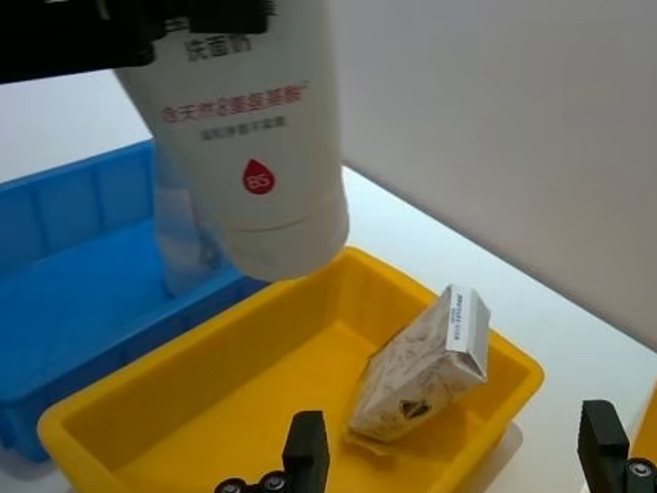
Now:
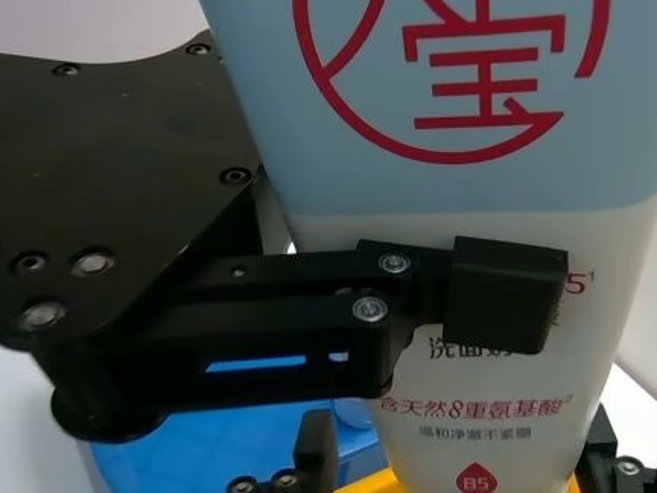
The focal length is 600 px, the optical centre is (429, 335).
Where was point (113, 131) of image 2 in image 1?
out of view
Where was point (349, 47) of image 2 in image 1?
out of view
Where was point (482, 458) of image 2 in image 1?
[256, 153]
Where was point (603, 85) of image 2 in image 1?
out of view
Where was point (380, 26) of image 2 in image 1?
out of view
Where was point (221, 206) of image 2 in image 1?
out of view
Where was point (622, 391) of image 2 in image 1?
[432, 230]
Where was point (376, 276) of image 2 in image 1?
out of view
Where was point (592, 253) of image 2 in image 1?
out of view
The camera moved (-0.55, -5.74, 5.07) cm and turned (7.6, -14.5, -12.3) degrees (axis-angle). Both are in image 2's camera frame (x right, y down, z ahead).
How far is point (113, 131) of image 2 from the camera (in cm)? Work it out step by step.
Match in image 1: out of view, so can't triangulate
Depth ≈ 9.8 cm
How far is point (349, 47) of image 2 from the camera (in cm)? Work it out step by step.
Match in image 1: out of view, so can't triangulate
Depth ≈ 7.3 cm
